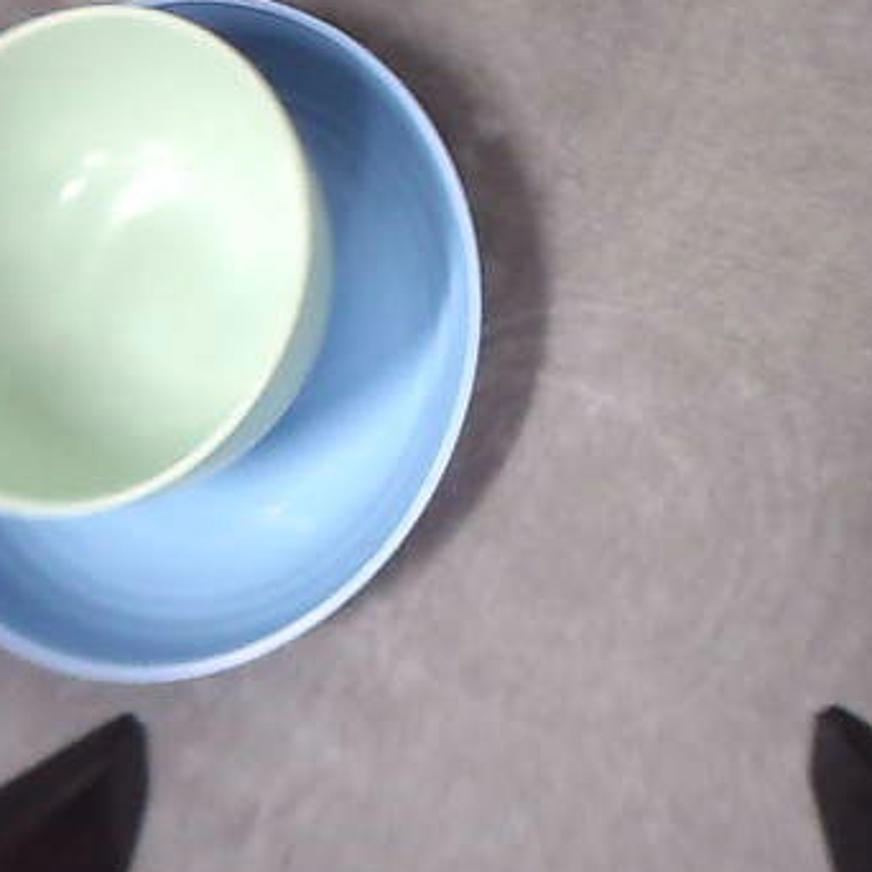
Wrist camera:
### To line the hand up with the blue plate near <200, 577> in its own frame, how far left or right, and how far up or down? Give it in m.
Move the gripper 0.082 metres to the left and 0.077 metres down.

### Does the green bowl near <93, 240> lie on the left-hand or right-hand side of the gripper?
Left for the green bowl near <93, 240>.

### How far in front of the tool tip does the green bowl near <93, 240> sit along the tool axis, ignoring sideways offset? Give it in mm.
Around 248 millimetres forward.

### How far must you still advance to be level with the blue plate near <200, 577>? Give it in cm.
About 19.6 centimetres.

